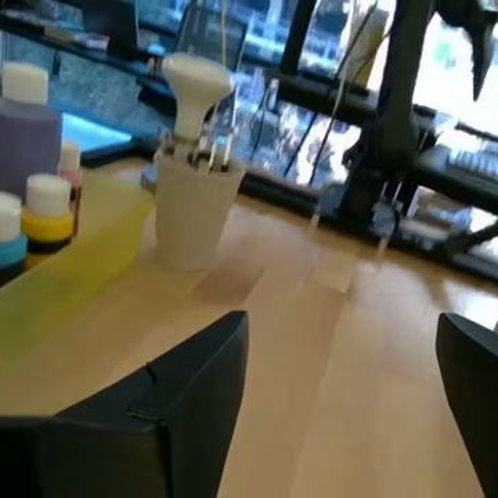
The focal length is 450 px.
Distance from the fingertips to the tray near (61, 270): 25.8cm.
